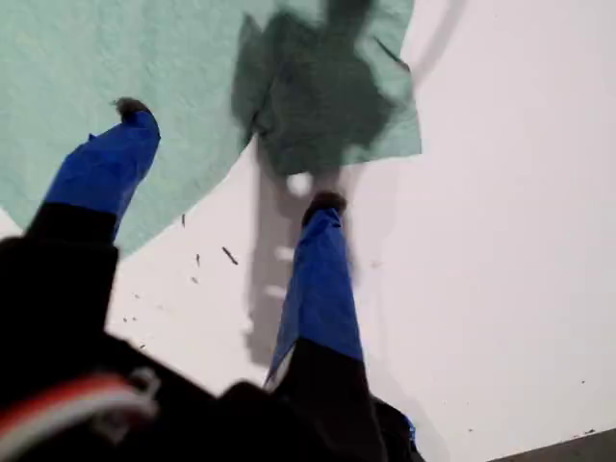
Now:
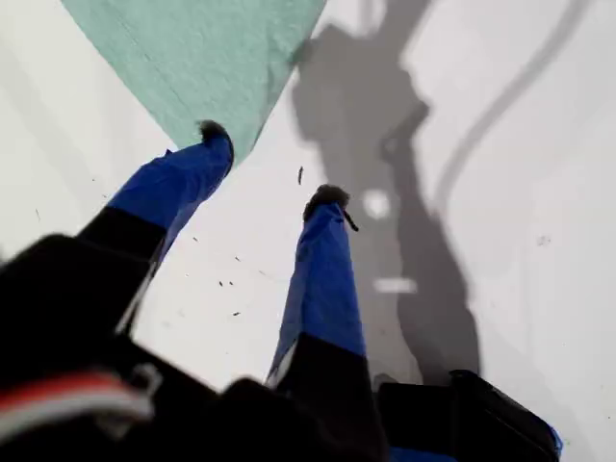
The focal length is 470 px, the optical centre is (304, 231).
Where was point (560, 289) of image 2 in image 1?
[371, 270]
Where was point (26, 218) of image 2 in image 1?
out of view
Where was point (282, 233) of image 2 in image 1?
[154, 251]
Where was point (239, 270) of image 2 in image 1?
[125, 288]
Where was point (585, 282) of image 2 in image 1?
[387, 262]
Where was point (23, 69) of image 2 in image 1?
out of view
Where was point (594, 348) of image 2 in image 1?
[406, 312]
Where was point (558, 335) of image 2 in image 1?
[379, 306]
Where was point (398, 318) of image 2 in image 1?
[264, 309]
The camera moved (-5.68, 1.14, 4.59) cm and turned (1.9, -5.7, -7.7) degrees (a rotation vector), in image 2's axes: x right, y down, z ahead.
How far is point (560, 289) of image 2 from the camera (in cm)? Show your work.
Same point in image 1: (371, 270)
Lens distortion: small
Without the rotation = (371, 270) rotated by (-1.9, 5.7, 7.7) degrees = (413, 299)
Disparity in x = 413 − 560 = -147 px
Pixels from centre = 413 − 304 = 109 px
Depth = (focal length × move right − pixels from centre × move ahead) ÷ disparity = (470 × (-5.68) − 109 × 4.59) ÷ (-147) = (-2669.6 − 500.31) ÷ (-147) = -3169.91 ÷ (-147) = 21.6 cm
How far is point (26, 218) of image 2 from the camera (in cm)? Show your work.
Same point in image 1: out of view, so can't triangulate
Depth by eye ≈ 38.4 cm
